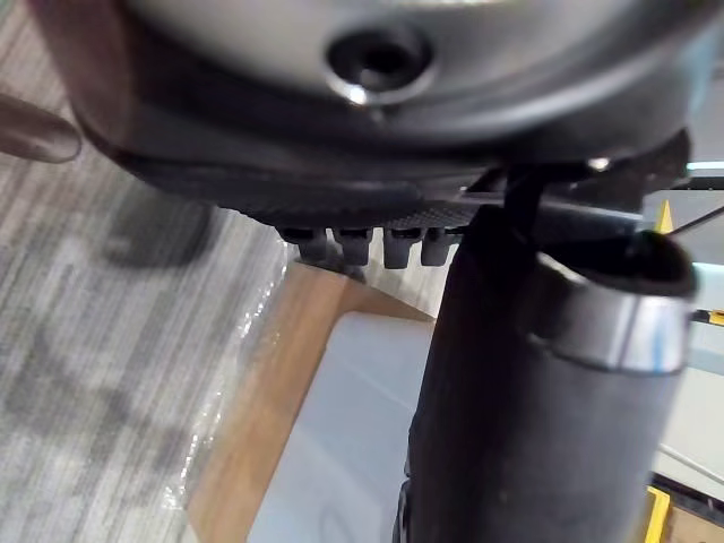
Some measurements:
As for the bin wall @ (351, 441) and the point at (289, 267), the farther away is the point at (289, 267).
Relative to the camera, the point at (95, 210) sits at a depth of 52.2 cm.
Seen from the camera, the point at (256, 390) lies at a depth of 71.1 cm.
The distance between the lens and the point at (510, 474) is 5.2 cm.
